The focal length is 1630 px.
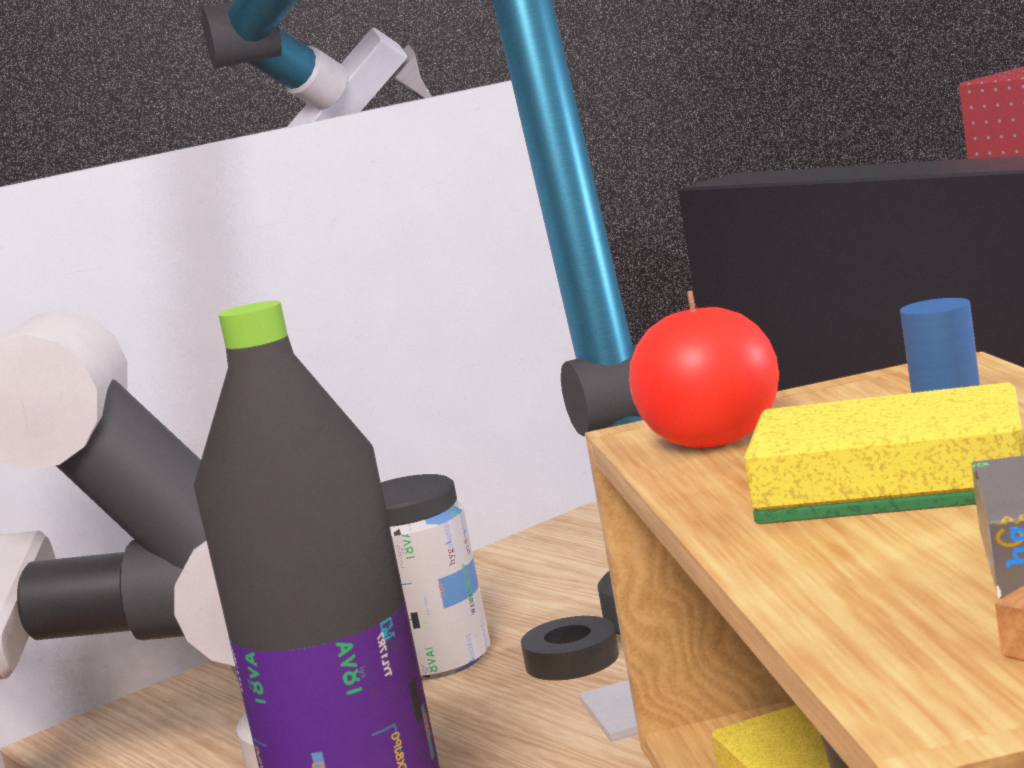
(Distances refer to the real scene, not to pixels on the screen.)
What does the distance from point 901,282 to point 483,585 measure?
1061 millimetres

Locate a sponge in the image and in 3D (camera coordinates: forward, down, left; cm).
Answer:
(878, 453), at (67.8, 2.9, -15.3)

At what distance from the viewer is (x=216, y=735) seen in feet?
3.544

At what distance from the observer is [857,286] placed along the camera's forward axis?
2207 mm

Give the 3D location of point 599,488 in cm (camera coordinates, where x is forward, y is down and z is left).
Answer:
(90.0, 5.8, -4.8)

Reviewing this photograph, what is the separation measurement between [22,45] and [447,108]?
228.6cm

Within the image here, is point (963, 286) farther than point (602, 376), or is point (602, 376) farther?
point (963, 286)

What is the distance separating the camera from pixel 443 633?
1.097 metres

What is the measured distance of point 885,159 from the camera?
357.0 centimetres

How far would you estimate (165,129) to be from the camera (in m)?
3.408

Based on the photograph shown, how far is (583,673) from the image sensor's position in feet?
3.490

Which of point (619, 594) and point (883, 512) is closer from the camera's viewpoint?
point (883, 512)

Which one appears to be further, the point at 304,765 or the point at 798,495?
the point at 304,765

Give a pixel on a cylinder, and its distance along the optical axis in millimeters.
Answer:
(940, 344), 776 millimeters

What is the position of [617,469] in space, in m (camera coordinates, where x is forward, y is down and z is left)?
(0.824, 0.043, -0.053)

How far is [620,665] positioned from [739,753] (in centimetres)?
26.5

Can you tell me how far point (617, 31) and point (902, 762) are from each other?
3.114 metres

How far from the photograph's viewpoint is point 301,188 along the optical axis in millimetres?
1247

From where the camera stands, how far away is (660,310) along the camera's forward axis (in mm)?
3587
